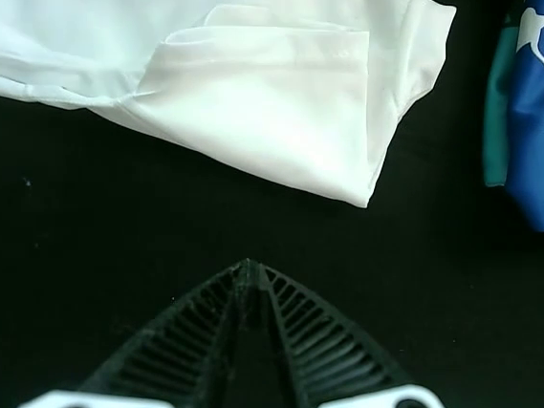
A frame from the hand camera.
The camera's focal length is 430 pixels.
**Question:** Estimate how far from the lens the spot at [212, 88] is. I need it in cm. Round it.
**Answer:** Around 22 centimeters

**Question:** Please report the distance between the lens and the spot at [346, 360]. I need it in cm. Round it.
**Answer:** Around 9 centimeters

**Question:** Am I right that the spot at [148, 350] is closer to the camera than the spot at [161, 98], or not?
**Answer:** Yes

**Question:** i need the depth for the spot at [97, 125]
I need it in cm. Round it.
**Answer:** Around 24 centimeters

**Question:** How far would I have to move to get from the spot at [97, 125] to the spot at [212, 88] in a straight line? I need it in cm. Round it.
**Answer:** Around 7 centimeters

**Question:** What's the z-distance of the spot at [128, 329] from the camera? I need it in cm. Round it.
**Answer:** Around 24 centimeters

